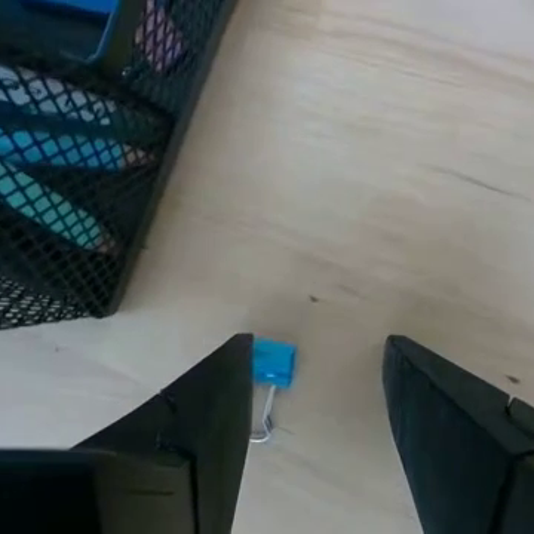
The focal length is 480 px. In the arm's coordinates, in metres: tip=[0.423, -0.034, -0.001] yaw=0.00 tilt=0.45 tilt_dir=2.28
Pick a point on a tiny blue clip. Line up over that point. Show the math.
Tiny blue clip: pixel (272, 364)
Going straight down, the gripper lands at: (324, 353)
Gap right in the picture ≈ -0.012 m
Gap up in the picture ≈ -0.002 m
Picture right, in the arm's axes = (cos(yaw), sin(yaw)) = (cos(0.00), sin(0.00)) = (1.000, 0.000)
Picture up, in the arm's axes = (-sin(yaw), cos(yaw)) = (0.000, 1.000)
Move = gap right × picture right + gap up × picture up = -0.012 × (1.000, 0.000) + (-0.002) × (0.000, 1.000) = (-0.012, -0.002) m
Target = tip + move = (0.423, -0.034) + (-0.012, -0.002) = (0.411, -0.036) m
Length of the move = √((-0.012)² + (-0.002)²) = 0.012 m
Lined up before moving (within 0.02 m)? 0.012 < 0.02, so yes
